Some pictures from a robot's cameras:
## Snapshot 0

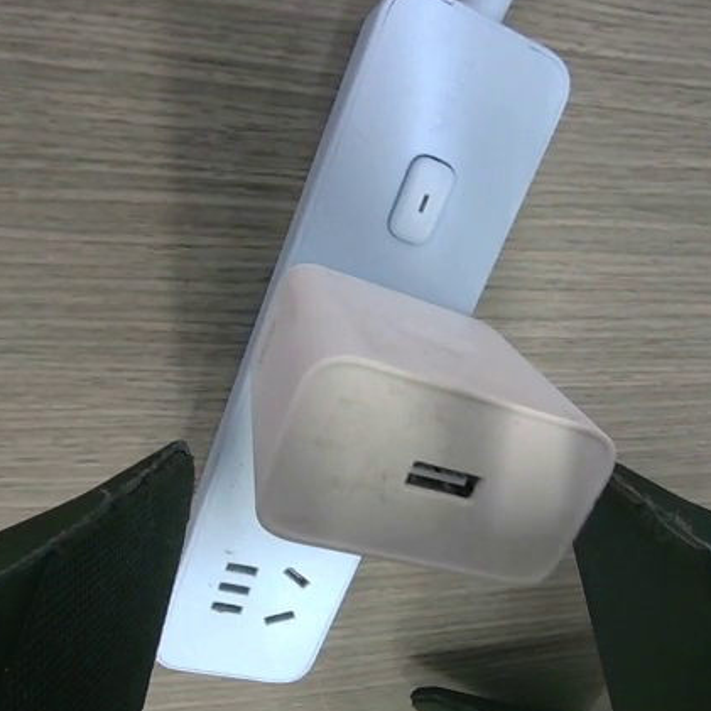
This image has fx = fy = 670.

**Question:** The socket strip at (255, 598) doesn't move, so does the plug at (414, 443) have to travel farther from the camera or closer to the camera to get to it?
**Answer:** farther

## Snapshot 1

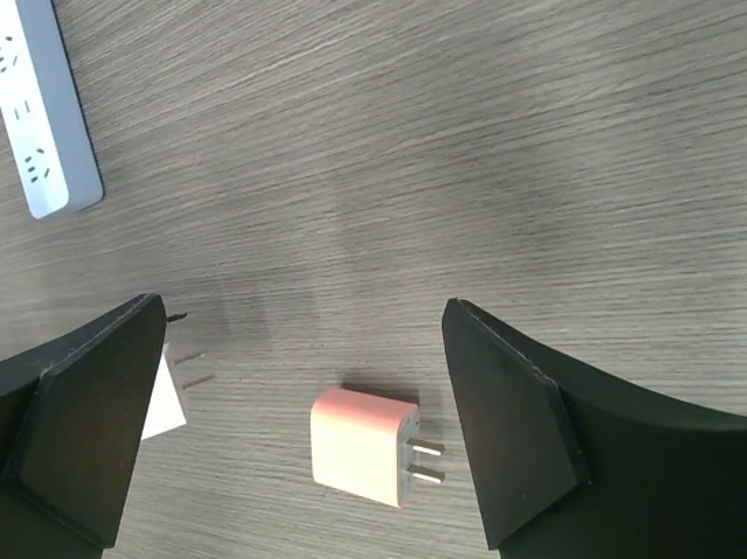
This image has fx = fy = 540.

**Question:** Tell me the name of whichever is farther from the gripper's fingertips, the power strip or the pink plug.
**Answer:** the power strip

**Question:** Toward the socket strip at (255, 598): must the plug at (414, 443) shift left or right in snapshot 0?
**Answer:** left

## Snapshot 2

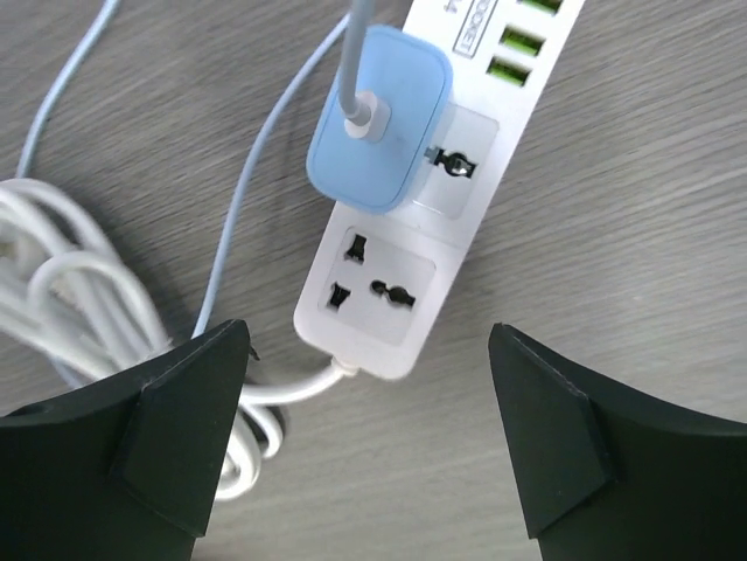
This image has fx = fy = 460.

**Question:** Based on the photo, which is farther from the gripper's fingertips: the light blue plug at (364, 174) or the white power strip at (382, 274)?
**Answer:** the light blue plug

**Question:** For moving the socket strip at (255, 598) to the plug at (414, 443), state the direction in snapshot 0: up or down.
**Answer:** up

